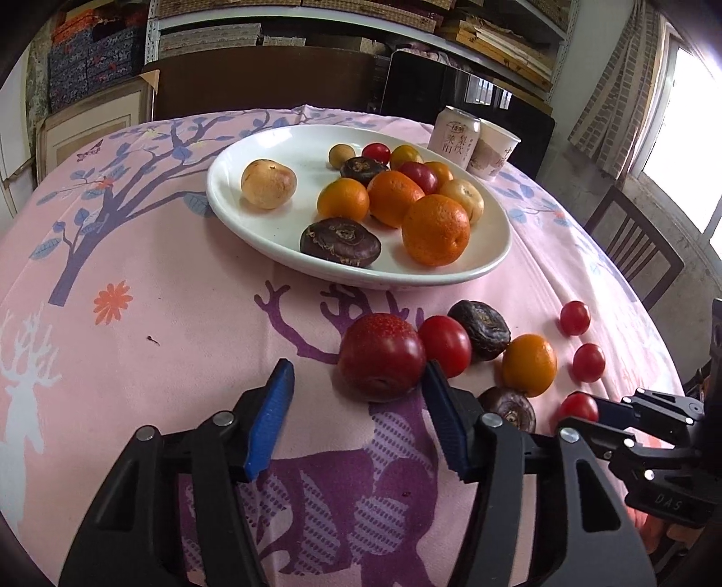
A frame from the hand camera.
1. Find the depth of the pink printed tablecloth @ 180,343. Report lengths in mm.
121mm
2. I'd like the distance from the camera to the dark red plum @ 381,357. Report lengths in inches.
4in
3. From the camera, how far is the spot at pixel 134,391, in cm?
10cm
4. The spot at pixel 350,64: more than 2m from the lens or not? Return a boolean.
False
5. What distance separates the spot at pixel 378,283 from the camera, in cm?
13cm
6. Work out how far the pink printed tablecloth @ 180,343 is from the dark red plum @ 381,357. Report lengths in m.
0.10m
